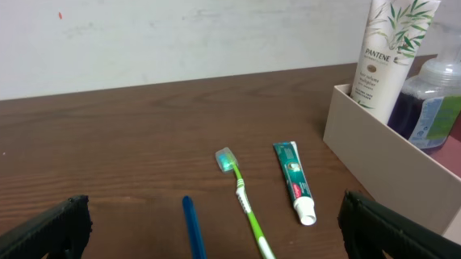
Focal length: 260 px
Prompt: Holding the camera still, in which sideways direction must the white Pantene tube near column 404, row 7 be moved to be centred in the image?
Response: Left.

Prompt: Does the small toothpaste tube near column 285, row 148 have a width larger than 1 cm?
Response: Yep.

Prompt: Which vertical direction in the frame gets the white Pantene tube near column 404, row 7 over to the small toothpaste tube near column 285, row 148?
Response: Down.

